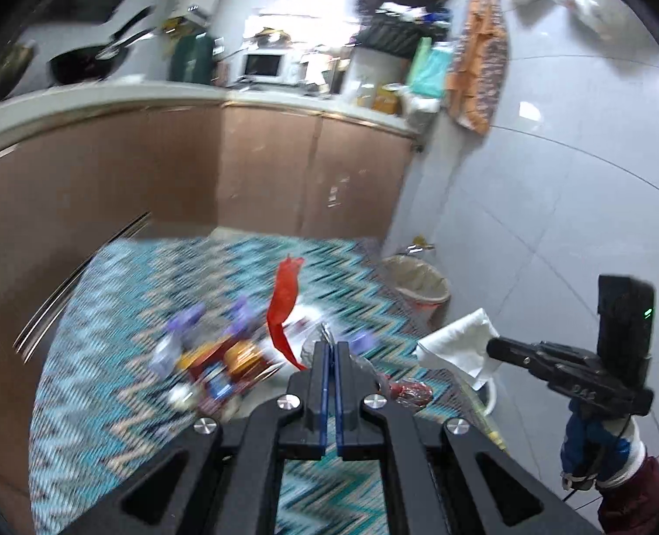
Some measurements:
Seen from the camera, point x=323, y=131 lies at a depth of 110.2 cm.
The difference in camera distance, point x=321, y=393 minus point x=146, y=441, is -9.1 cm.
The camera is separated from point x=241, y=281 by 42.5 cm.
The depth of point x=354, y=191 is 126.1 cm.
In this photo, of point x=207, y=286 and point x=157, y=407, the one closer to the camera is point x=157, y=407.
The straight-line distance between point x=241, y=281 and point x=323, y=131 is 93.8 cm.
